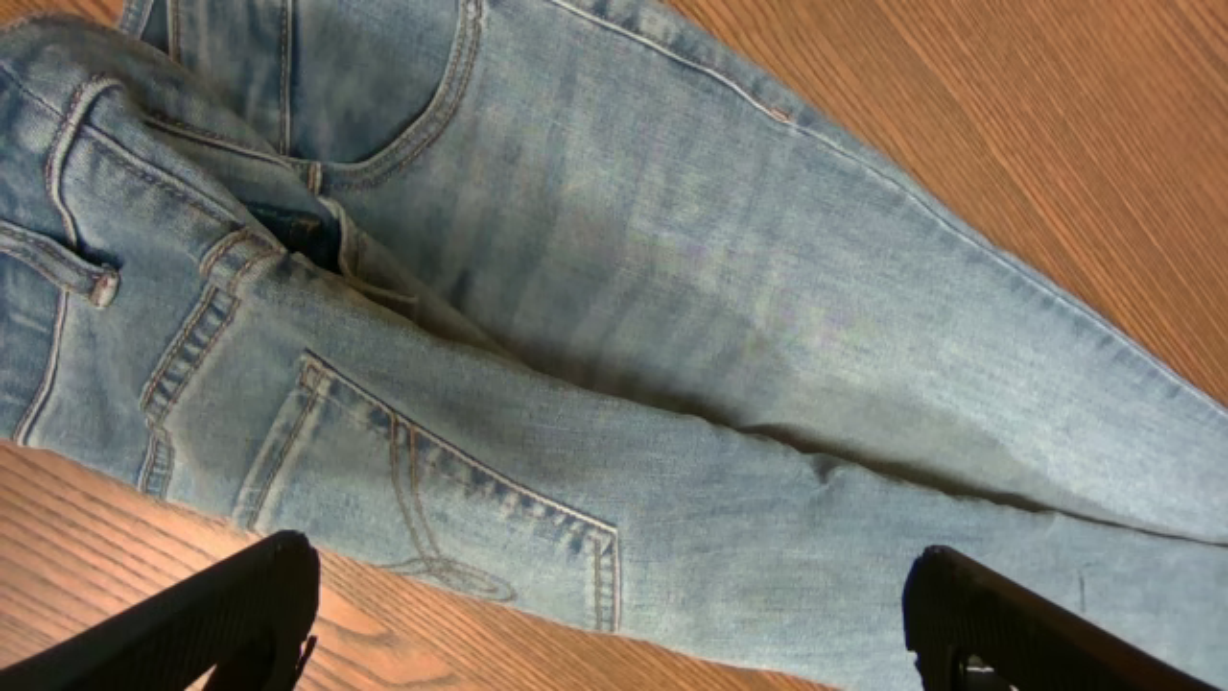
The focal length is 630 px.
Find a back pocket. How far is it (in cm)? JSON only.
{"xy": [359, 480], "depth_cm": 23.3}
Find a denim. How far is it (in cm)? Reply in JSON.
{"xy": [582, 346], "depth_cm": 28.8}
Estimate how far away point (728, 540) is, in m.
0.305
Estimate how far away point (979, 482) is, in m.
0.350
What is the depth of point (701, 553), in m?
0.299
